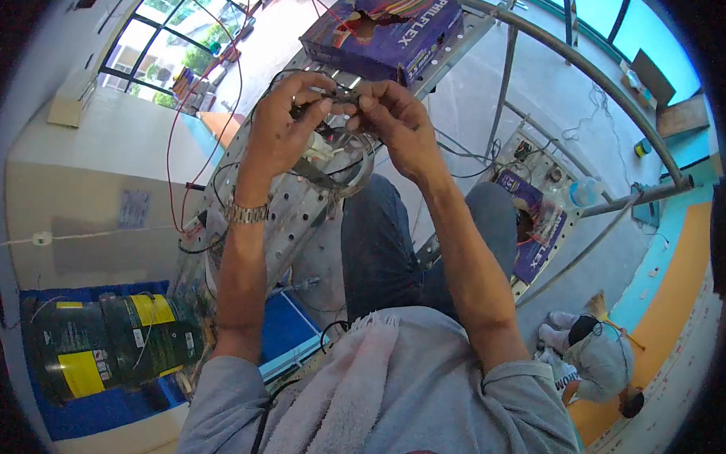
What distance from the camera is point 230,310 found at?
0.288 metres

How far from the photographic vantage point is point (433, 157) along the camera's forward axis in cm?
27.8

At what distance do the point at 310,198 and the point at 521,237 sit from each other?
611mm

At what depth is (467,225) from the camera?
0.983ft

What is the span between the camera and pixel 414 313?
39.7 cm

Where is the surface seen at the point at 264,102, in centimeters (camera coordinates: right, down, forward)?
(-10.9, -14.2, 23.5)

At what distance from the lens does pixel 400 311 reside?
1.321ft

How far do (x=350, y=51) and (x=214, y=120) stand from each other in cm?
268.5

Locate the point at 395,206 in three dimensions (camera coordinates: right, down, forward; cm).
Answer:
(7.7, -4.8, 57.3)

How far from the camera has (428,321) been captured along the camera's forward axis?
14.67 inches

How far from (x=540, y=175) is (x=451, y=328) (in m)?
0.634

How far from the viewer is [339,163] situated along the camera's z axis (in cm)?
46.8

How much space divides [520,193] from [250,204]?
711 mm

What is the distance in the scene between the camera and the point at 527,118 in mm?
684

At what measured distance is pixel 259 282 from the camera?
0.324 meters

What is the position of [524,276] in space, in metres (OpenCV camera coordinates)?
(0.496, 0.148, 0.621)
